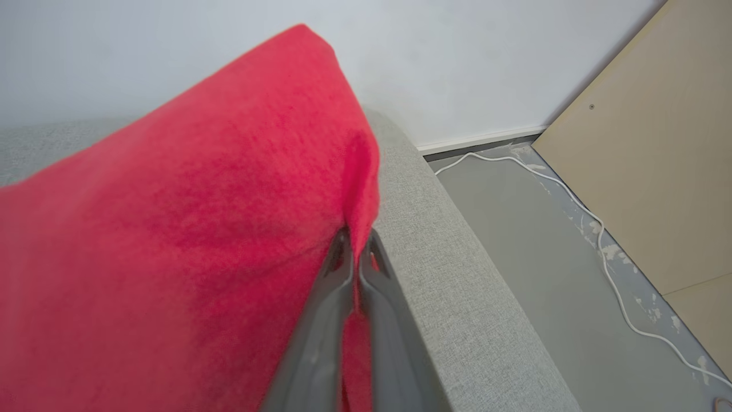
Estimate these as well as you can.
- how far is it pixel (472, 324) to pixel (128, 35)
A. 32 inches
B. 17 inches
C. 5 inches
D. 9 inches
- B
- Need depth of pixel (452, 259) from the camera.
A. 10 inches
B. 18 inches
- A
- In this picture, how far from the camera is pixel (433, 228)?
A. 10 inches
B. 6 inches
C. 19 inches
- A
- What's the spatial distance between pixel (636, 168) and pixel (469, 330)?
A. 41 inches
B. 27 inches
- B
